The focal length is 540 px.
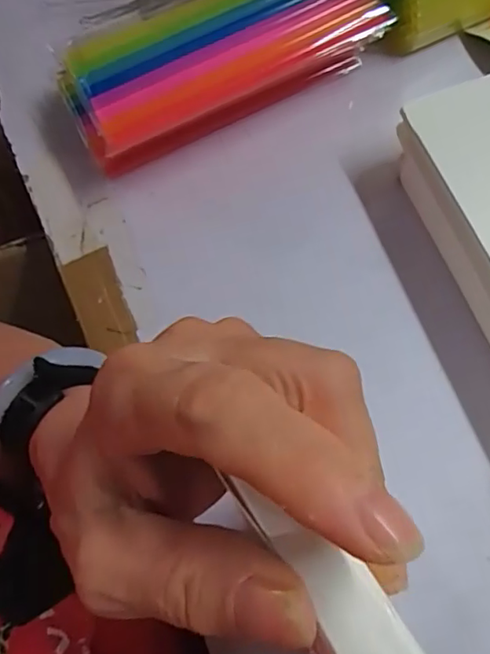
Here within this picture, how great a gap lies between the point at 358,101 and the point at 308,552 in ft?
1.589

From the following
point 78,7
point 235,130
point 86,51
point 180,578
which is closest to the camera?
point 180,578

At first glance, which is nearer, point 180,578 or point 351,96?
point 180,578

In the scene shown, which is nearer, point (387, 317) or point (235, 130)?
point (387, 317)

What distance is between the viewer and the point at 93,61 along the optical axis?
453 millimetres

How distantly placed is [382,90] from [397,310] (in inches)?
8.99

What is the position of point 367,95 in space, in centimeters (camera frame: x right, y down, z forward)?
(12.4, -23.3, 50.8)

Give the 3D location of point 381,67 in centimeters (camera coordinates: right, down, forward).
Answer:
(14.2, -26.9, 51.9)

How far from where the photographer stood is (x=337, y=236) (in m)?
0.476

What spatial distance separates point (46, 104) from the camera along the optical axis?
1.717 feet

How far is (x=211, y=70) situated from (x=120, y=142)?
0.098m

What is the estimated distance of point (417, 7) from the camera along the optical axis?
1.522 ft

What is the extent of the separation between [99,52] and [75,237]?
0.519 ft

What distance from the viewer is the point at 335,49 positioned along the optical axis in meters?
0.456

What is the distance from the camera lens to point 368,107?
1.651ft

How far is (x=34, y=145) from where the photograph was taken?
52.8 cm

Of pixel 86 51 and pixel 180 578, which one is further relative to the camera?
pixel 86 51

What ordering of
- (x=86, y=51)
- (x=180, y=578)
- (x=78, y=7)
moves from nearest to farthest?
(x=180, y=578), (x=86, y=51), (x=78, y=7)

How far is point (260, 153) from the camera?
492 millimetres

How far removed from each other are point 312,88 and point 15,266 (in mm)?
337

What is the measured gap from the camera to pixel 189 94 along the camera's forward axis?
0.428 metres

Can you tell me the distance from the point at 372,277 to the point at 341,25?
0.736 feet

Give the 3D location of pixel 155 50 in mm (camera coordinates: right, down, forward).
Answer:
(-73, -238, 452)
